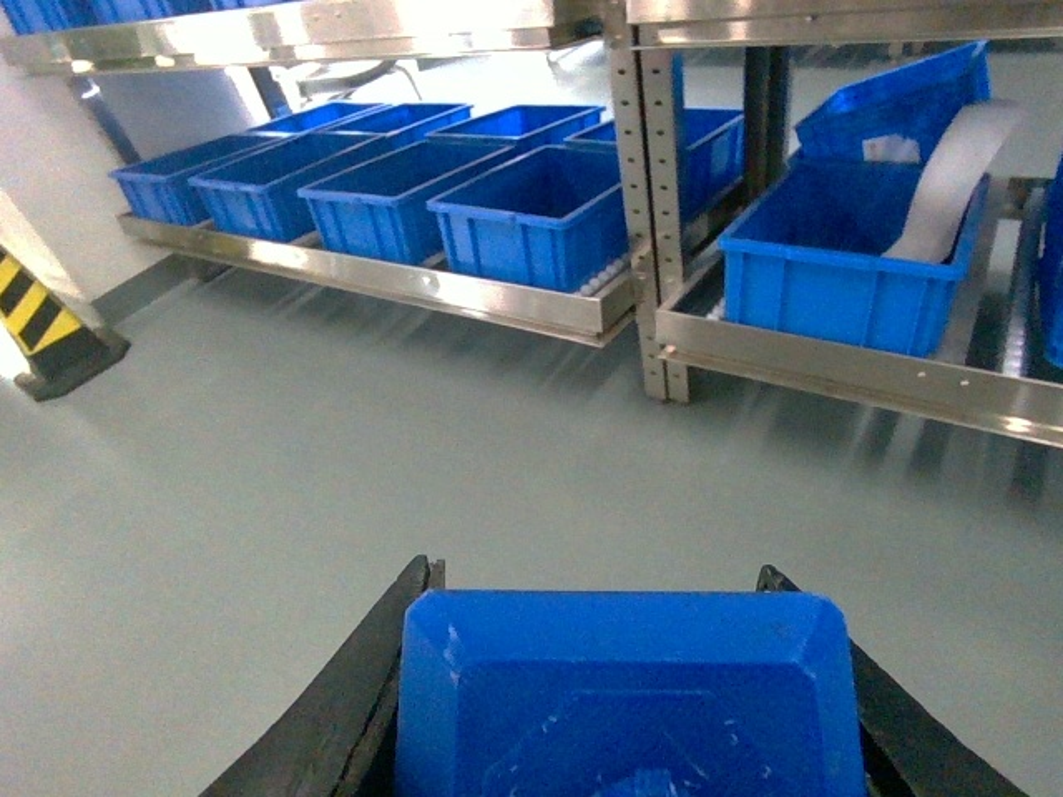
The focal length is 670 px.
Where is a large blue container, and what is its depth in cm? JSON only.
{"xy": [249, 195], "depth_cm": 180.7}
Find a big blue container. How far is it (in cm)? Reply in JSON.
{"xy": [537, 223], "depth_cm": 129.8}
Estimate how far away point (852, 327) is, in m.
1.067
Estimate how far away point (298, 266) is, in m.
1.826
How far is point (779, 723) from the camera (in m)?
0.061
